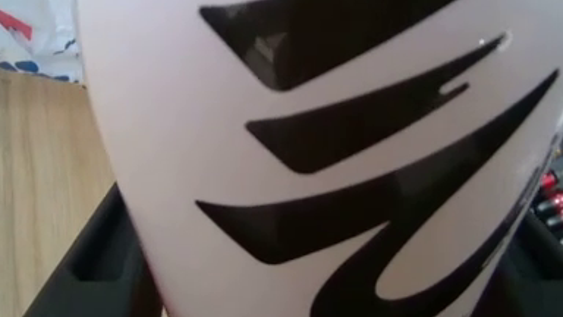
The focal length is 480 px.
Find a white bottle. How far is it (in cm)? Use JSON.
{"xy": [339, 38], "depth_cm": 5.0}
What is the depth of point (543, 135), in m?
0.060
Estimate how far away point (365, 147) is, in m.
0.056
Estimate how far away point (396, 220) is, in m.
0.061
